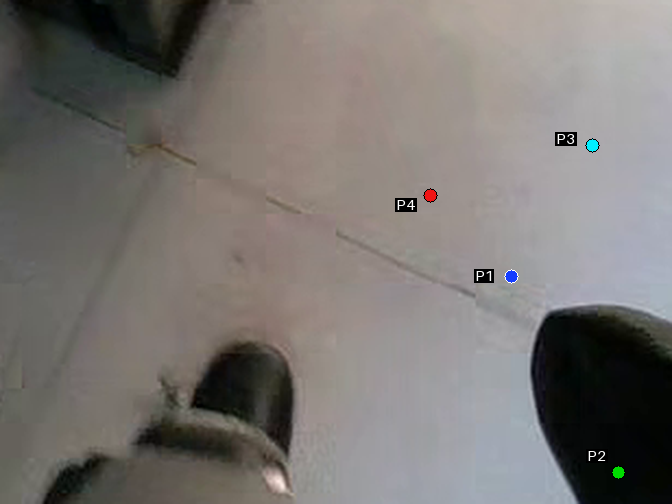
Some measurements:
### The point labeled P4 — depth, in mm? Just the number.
648

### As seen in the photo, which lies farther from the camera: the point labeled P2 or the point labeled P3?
point labeled P3

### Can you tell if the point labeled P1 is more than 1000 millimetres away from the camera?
no

